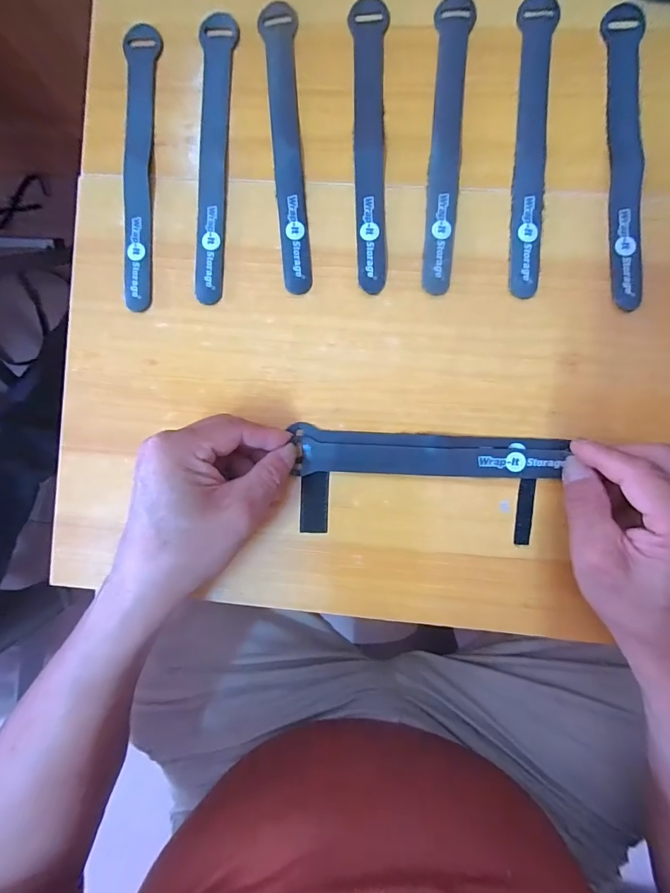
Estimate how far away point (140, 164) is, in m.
0.288
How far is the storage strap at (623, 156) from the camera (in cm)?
26.7
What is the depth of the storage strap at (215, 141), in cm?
28.7
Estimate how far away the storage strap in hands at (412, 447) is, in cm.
27.7
